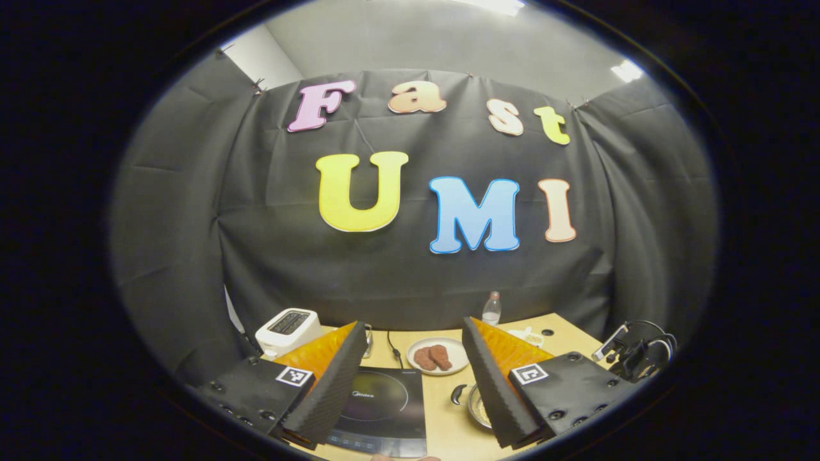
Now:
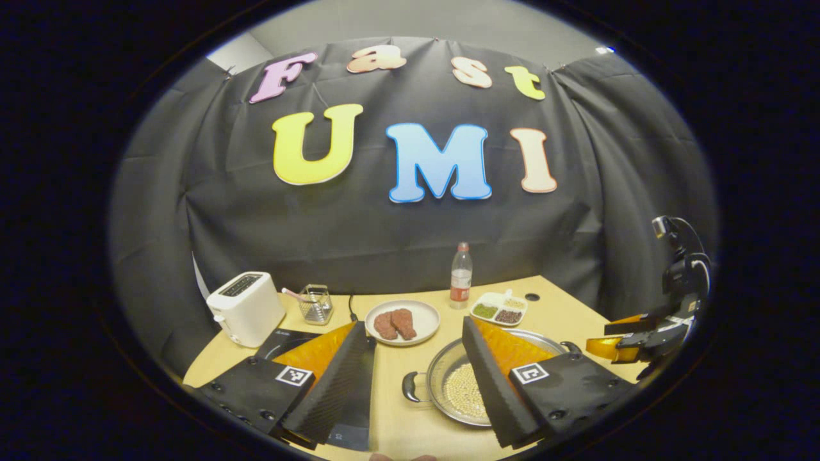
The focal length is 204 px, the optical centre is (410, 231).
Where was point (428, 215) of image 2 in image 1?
[463, 264]
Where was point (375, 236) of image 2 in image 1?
[416, 281]
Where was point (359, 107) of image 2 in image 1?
[404, 156]
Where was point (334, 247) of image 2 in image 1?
[376, 289]
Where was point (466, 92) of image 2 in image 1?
[500, 141]
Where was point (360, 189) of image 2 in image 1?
[405, 239]
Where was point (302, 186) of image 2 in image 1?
[349, 233]
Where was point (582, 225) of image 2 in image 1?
[595, 267]
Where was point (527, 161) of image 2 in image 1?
[552, 212]
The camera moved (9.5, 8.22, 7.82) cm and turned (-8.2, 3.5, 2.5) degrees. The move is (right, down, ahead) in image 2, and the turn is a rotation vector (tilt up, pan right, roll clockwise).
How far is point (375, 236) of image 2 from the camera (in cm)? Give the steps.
Match in image 1: (416, 281)
Lens distortion: too large to triangulate
Depth ≈ 65.3 cm
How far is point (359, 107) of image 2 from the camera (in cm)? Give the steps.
Match in image 1: (404, 156)
Lens distortion: too large to triangulate
Depth ≈ 55.8 cm
